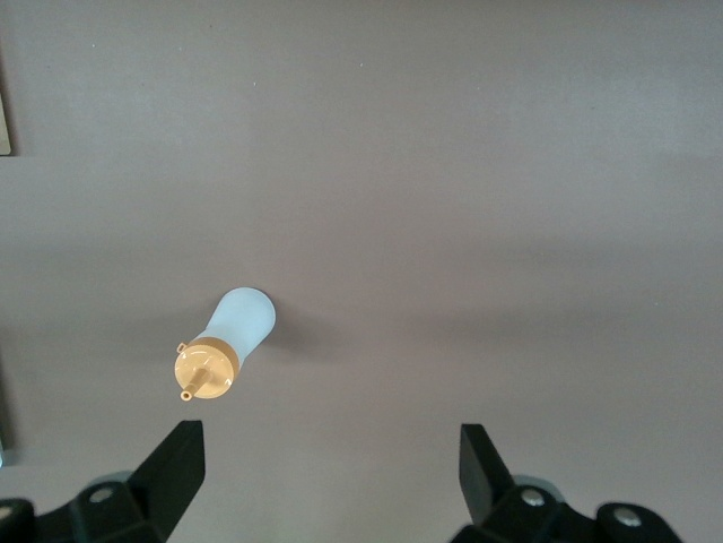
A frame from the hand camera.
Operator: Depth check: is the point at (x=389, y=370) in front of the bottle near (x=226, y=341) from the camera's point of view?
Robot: no
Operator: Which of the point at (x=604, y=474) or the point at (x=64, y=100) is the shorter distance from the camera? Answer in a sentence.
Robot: Of the point at (x=604, y=474) and the point at (x=64, y=100), the lower depth value goes to the point at (x=64, y=100).
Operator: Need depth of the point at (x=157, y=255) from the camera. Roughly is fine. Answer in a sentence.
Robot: The point at (x=157, y=255) lies at roughly 0.52 m from the camera.
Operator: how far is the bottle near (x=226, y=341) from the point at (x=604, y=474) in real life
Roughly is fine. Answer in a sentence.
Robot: distance from the point at (x=604, y=474) to the bottle near (x=226, y=341) is roughly 0.55 m
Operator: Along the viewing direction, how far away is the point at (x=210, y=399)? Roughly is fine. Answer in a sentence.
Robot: The distance from the camera to the point at (x=210, y=399) is 0.57 m.
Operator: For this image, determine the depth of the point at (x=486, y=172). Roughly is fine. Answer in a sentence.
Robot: The camera's distance to the point at (x=486, y=172) comes out to 0.50 m.
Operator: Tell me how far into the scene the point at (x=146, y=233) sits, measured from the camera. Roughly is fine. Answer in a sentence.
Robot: By my estimate, the point at (x=146, y=233) is 0.52 m from the camera.
